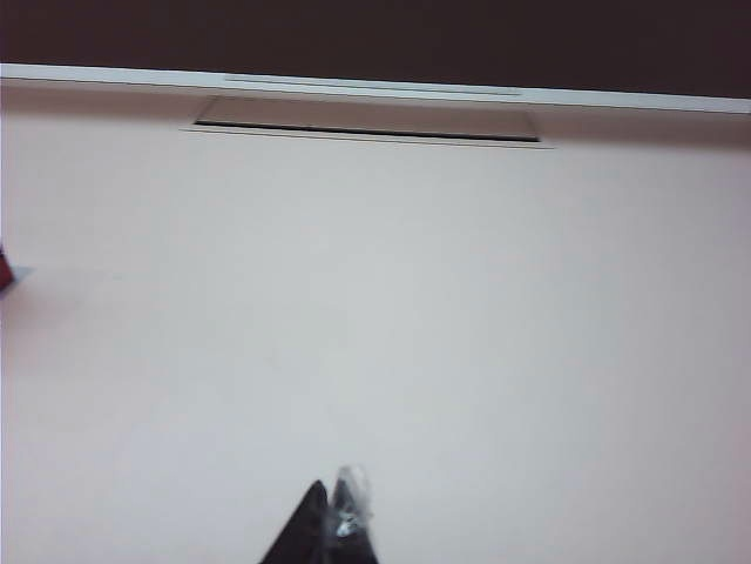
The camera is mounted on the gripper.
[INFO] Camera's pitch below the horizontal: 36°
